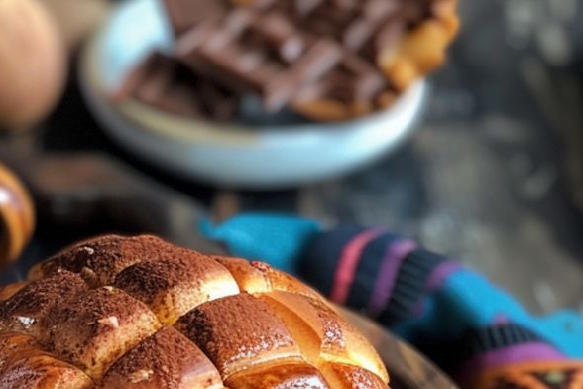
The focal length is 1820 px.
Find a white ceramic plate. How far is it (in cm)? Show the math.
Position in the image: (230, 139)
Endpoints: (78, 70), (370, 163)
Apparent span = sqrt((370 - 78)^2 + (163 - 70)^2) = 306 px
True span: about 11.5 cm
Depth = focal length * true span / apparent span = 1820 * 11.5 / 306 = 68.4 cm
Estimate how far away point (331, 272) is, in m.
0.593
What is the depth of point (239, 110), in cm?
69.3
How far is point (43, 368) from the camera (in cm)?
47.1
